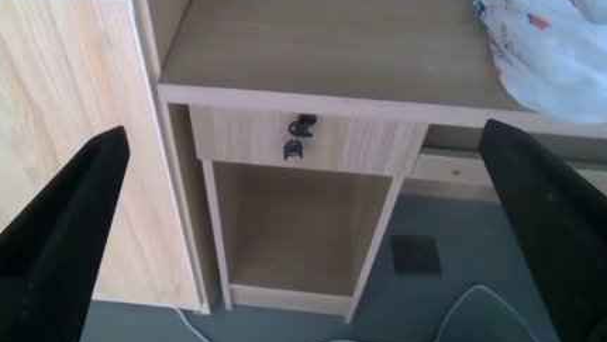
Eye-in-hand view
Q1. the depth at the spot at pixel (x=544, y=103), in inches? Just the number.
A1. 19.6

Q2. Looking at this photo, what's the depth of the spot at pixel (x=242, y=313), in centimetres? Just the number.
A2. 105.8

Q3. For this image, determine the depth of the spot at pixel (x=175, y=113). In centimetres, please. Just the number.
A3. 55.9

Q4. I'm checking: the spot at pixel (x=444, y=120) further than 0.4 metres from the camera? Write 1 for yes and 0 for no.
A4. 1

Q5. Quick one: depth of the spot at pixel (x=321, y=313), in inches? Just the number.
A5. 42.0

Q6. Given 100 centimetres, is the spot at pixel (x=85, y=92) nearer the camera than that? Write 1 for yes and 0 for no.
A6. 1

